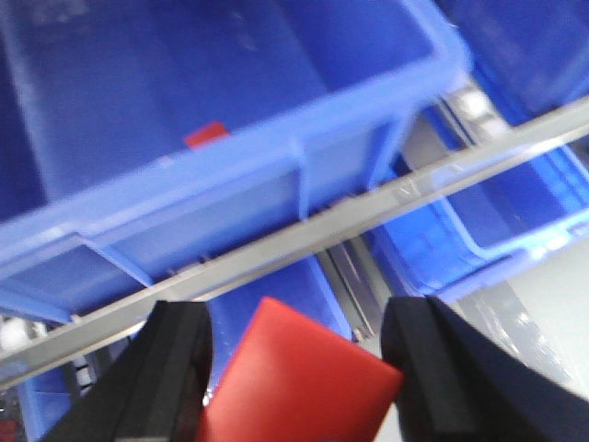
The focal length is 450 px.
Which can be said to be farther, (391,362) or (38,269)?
(38,269)

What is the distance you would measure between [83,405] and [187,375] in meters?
0.019

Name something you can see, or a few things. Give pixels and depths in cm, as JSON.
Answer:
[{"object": "red cube", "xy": [294, 392], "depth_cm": 9.7}, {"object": "blue bin", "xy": [230, 183], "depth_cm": 24.6}]

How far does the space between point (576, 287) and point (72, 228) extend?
1.175 meters

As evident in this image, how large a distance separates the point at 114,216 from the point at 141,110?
0.278 m

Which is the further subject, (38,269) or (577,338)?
(577,338)

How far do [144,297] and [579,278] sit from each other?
106.2 centimetres

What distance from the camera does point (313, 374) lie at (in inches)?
3.86

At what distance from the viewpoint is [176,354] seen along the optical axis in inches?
3.65

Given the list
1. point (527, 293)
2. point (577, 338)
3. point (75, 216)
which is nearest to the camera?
point (75, 216)

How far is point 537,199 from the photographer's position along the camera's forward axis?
908 millimetres

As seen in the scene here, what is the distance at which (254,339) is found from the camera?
0.102 metres

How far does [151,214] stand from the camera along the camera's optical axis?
0.241 meters

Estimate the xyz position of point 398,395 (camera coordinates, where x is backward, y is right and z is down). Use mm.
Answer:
(-102, 23, 42)

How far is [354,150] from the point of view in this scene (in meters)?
0.309

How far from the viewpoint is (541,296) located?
1118 mm

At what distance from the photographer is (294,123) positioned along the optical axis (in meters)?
0.243

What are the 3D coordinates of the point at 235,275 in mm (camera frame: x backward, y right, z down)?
(-420, -54, 65)
